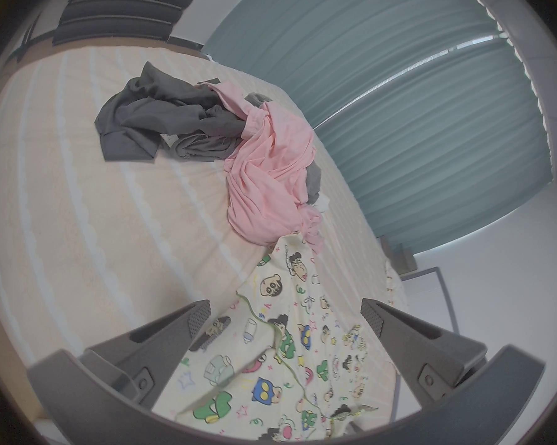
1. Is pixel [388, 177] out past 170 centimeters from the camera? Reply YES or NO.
NO
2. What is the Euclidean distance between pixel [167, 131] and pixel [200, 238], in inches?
6.2 inches
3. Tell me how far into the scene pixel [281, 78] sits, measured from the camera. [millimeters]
1132 millimeters
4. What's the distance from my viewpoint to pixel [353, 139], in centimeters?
117.8 centimeters
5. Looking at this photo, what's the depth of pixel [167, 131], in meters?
0.173 meters
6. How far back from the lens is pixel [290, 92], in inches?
46.2 inches
